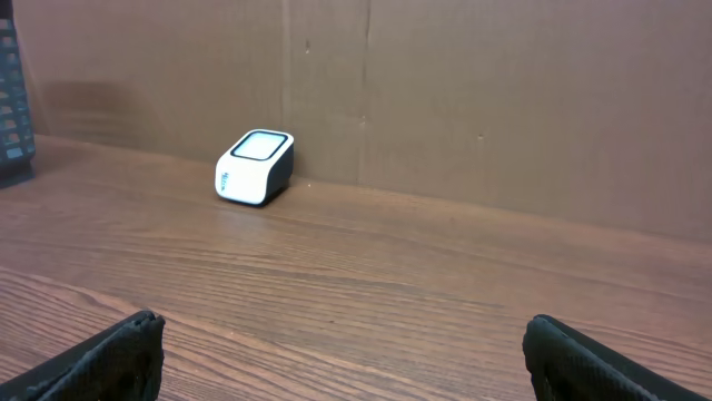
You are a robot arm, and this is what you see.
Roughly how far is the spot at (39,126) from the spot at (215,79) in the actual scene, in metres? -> 0.515
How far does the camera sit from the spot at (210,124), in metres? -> 0.703
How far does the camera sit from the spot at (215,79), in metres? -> 0.663
